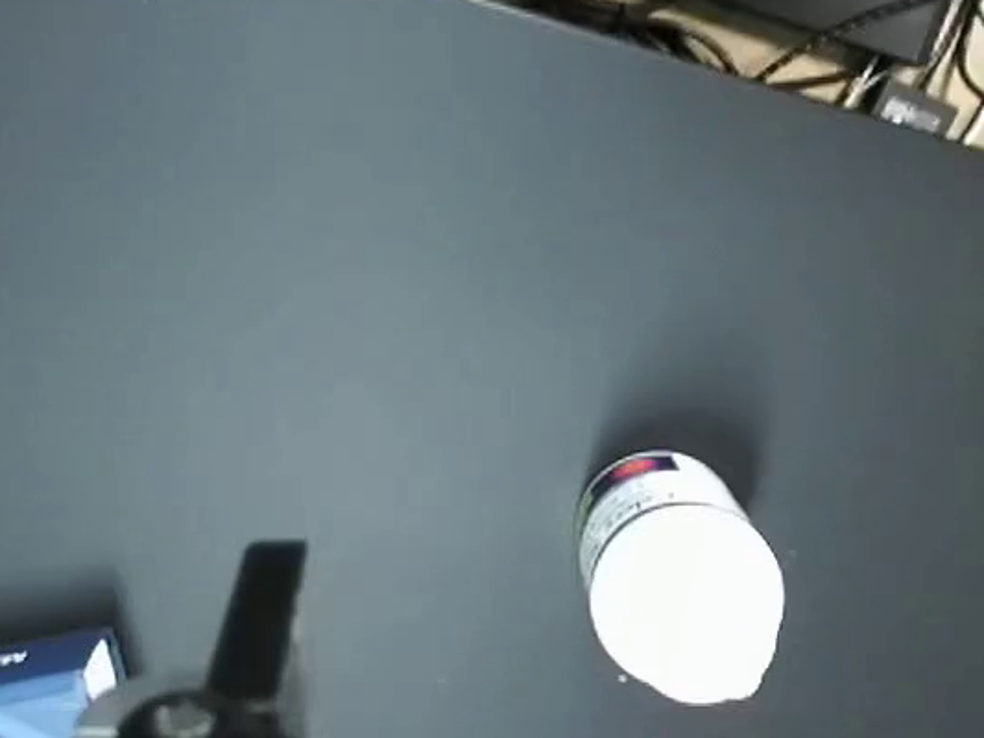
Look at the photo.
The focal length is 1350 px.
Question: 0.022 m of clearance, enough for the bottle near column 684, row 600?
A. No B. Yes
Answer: A

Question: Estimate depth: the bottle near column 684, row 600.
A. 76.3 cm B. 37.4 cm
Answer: B

